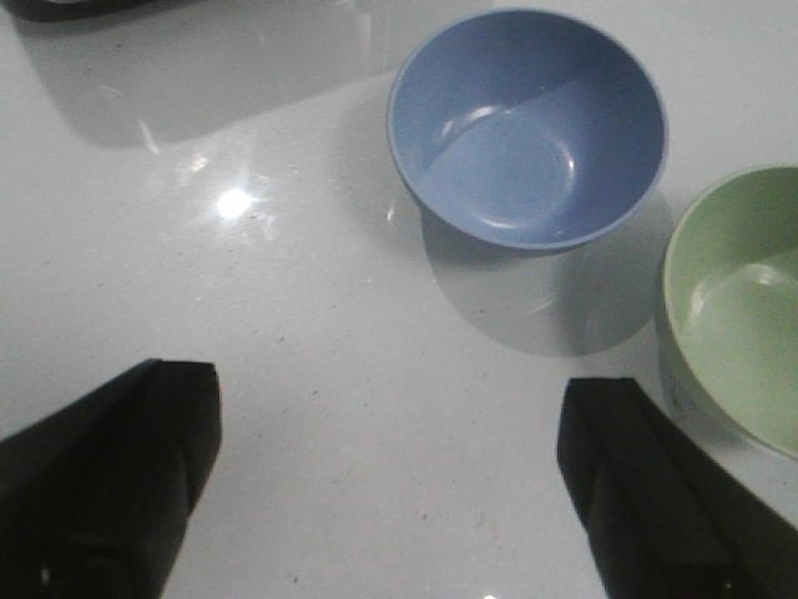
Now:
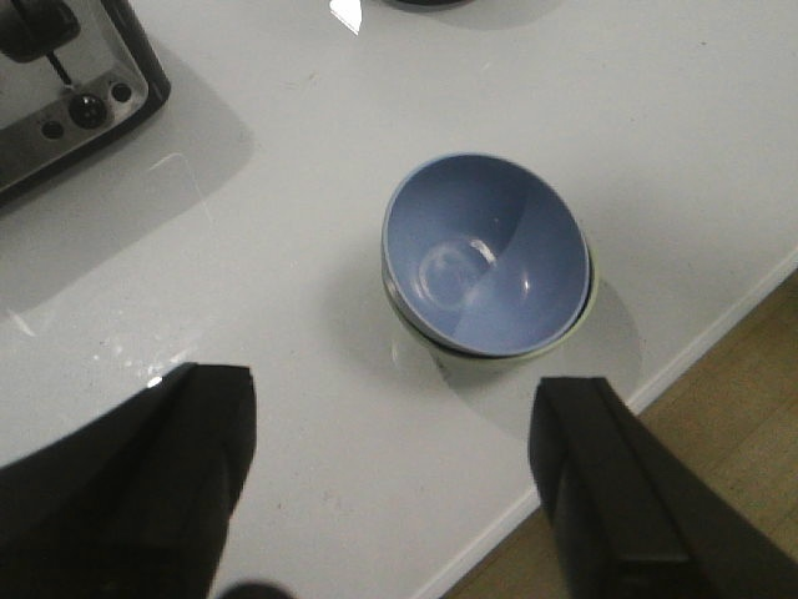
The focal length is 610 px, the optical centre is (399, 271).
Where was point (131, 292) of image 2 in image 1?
[302, 163]
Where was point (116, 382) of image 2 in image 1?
[263, 274]
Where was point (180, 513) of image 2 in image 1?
on the gripper
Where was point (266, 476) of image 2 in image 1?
[419, 460]
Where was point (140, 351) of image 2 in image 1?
[298, 243]
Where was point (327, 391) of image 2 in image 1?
[517, 378]
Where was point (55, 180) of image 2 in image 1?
out of view
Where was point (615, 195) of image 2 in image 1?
out of view
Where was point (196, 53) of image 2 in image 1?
out of view
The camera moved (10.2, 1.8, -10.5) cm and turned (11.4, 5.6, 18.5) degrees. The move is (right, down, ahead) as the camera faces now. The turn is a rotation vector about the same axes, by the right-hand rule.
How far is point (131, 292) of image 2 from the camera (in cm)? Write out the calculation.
In image 1: (302, 163)
Lens distortion: small
Corrected for the turn = (302, 163) rotated by (-11.4, -5.6, -18.5) degrees = (232, 329)
Shift in x = 232 − 131 = 101 px
Pixels from centre = 232 − 399 = -167 px
Depth = (focal length × move right − pixels from centre × move ahead) ÷ shift = (610 × 10.2 − (-167) × (-10.5)) ÷ 101 = (6222 − 1753.5) ÷ 101 = 4468.5 ÷ 101 = 44.2 cm
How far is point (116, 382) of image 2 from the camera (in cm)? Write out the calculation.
In image 1: (263, 274)
Lens distortion: small
Corrected for the turn = (263, 274) rotated by (-11.4, -5.6, -18.5) degrees = (223, 453)
Shift in x = 223 − 116 = 107 px
Pixels from centre = 223 − 399 = -176 px
Depth = (focal length × move right − pixels from centre × move ahead) ÷ shift = (610 × 10.2 − (-176) × (-10.5)) ÷ 107 = (6222 − 1848) ÷ 107 = 4374 ÷ 107 = 40.9 cm
